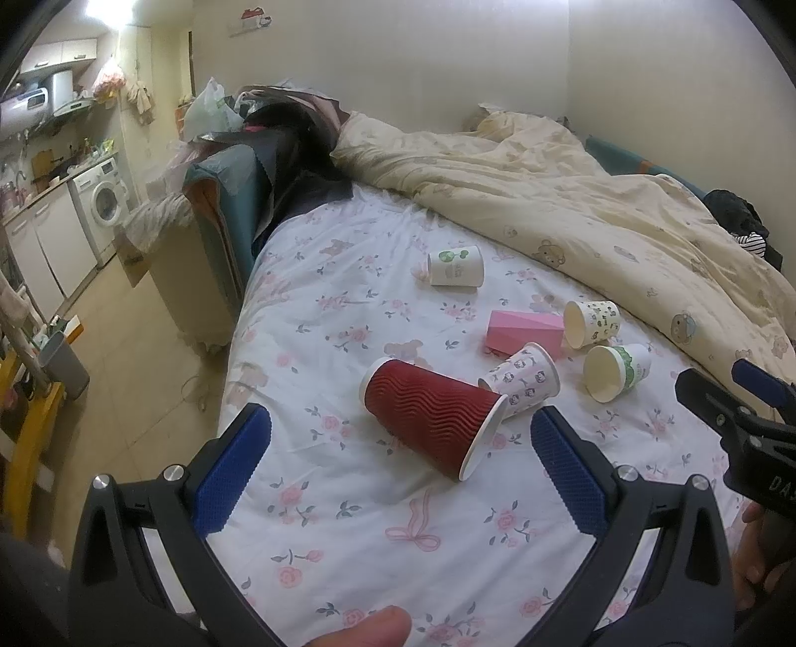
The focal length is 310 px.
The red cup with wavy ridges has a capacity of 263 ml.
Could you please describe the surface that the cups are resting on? The cups are resting on a bed covered with a white floral sheet.
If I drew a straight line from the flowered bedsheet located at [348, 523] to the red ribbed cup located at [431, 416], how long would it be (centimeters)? 12.1 cm
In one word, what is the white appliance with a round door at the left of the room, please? Washer
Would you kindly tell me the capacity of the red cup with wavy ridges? The red cup with wavy ridges has a capacity of 263 ml.
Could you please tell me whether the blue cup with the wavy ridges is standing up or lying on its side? The cup with the wavy ridges is lying on its side, but it is red rather than blue.
